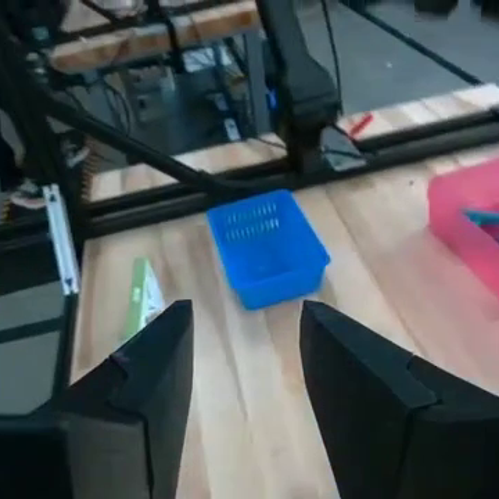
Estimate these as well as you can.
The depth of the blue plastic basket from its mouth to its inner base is 5 cm.
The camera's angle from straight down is 47°.
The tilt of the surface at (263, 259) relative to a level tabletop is 1°.
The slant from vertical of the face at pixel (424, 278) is 90°.
